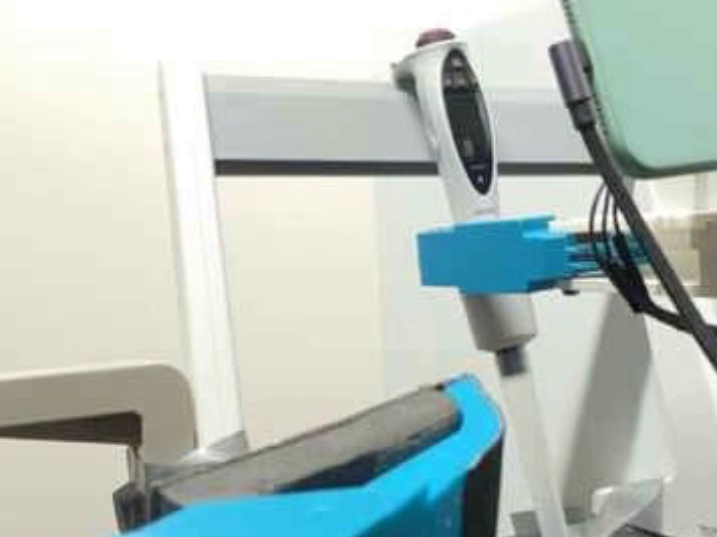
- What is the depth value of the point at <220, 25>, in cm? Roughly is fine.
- About 105 cm.
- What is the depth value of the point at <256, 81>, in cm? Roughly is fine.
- About 46 cm.
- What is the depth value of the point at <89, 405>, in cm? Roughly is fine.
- About 37 cm.
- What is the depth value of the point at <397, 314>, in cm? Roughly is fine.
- About 76 cm.
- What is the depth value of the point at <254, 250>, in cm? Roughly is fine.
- About 102 cm.
